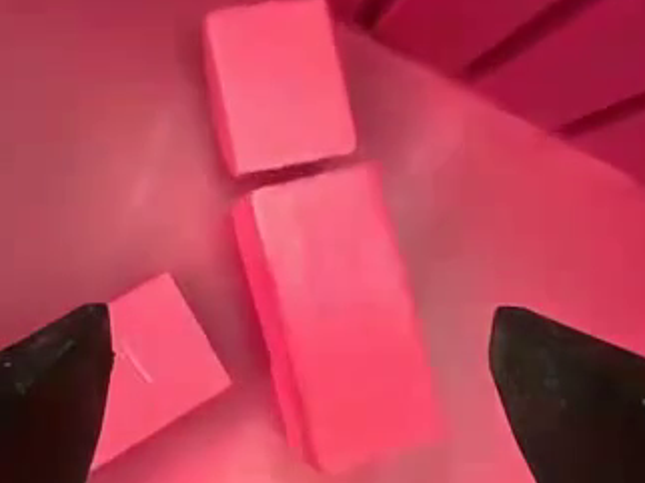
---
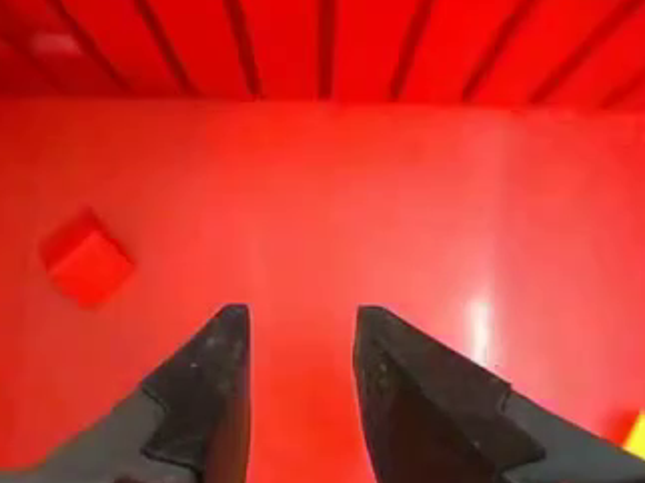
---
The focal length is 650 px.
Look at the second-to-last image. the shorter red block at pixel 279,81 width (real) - 1.3 inches
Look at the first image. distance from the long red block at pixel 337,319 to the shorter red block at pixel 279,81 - 2.3 inches
